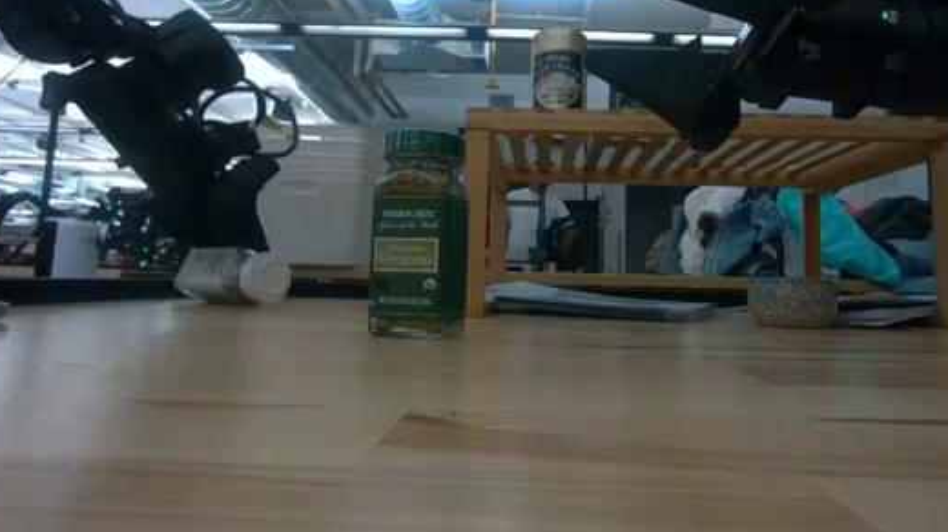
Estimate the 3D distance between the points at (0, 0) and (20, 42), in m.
0.031
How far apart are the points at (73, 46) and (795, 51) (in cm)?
51.2
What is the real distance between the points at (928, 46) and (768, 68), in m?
0.073
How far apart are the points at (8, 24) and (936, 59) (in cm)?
62.1
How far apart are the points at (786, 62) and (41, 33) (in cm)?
51.2
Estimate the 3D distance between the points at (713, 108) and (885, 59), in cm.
11.0
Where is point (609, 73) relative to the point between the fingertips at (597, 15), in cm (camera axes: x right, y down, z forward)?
1.1, 2.2, 3.5
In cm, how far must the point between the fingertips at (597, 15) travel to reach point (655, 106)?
6.9
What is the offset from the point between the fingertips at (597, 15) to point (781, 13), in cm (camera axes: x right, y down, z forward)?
8.4, 0.9, -2.9
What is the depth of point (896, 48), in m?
0.280
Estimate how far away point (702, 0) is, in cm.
25.6
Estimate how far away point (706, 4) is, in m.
0.257
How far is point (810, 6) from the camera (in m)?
0.236
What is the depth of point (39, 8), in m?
0.439
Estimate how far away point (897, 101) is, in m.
0.300
